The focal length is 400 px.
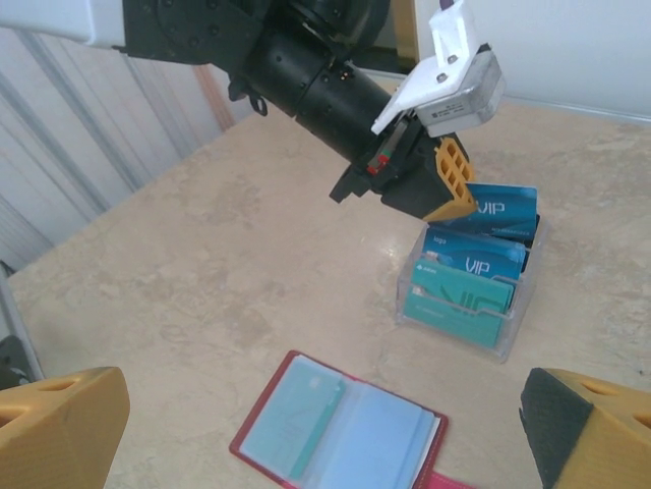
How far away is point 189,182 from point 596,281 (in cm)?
59.2

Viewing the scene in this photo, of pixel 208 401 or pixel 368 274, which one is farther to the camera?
pixel 368 274

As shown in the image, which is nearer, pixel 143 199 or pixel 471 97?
pixel 471 97

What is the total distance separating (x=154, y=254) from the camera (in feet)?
1.868

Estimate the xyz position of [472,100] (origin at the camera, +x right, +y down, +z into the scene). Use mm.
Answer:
(81, -76, 215)

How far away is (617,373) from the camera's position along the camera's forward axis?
0.312 m

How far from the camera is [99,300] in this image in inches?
20.92

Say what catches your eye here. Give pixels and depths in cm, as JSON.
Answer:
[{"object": "thin blue plastic credit card", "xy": [500, 204], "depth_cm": 30.0}]

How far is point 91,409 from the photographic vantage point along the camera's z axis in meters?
0.081

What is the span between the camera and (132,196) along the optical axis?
0.704m

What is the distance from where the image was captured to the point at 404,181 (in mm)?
291

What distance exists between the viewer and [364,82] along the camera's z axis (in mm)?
275

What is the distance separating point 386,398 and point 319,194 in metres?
0.310

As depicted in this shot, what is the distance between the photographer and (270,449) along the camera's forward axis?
0.334 meters

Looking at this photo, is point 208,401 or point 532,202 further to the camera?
point 208,401

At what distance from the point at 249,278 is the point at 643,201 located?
0.442 meters

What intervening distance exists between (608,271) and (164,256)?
1.723 feet

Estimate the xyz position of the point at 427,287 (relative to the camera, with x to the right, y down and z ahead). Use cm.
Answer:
(9.7, 4.2, 37.1)
